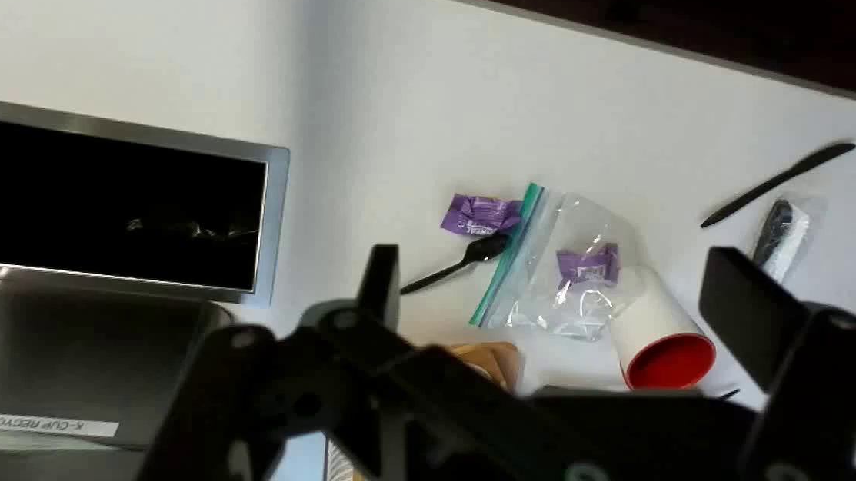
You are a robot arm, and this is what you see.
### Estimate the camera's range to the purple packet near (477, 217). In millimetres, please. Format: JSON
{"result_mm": 537}

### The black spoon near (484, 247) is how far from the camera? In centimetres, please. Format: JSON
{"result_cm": 56.1}

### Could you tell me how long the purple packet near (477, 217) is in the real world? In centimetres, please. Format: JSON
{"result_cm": 7.2}

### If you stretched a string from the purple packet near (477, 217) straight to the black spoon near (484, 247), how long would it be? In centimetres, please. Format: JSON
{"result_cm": 4.0}

